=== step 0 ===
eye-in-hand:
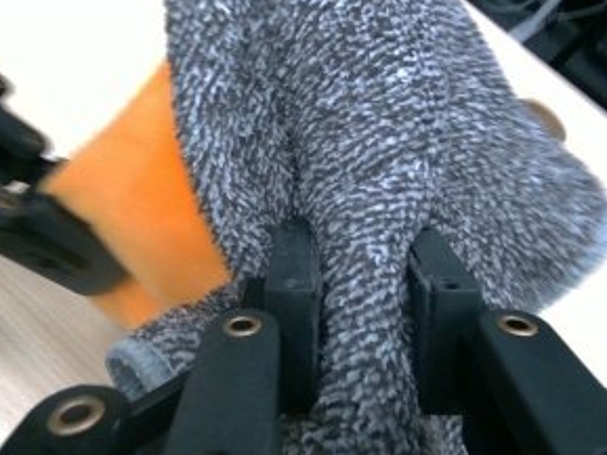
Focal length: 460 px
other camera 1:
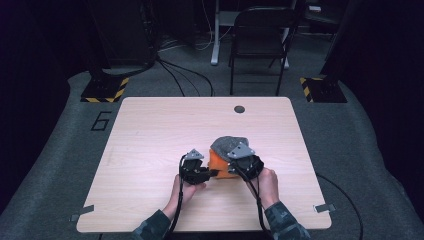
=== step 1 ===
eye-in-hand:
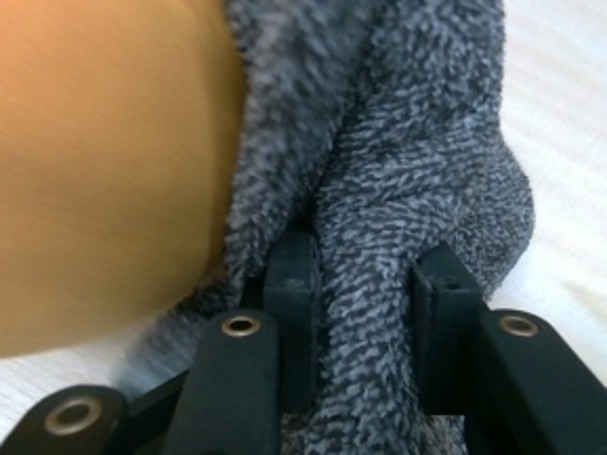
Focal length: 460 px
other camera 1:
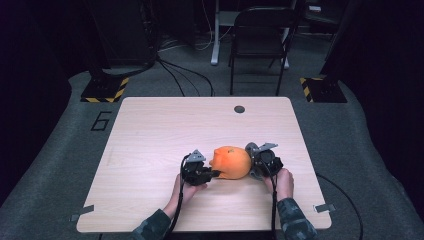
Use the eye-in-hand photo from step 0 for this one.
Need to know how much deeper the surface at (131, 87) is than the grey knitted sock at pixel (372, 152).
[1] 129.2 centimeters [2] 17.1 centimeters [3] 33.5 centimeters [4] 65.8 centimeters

2

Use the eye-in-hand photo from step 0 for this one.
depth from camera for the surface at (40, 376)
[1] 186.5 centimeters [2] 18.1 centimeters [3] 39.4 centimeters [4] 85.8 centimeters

2

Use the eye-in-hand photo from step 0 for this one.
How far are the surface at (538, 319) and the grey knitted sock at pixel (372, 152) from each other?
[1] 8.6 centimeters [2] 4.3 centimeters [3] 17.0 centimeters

2

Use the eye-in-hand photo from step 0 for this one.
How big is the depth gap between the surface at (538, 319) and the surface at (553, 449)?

2.4 centimeters

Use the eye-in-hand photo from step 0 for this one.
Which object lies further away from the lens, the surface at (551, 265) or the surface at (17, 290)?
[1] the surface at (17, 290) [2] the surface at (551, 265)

1

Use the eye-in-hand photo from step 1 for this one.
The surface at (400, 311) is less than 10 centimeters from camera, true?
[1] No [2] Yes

2

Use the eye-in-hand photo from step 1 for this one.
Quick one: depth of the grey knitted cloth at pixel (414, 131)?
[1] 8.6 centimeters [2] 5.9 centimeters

1

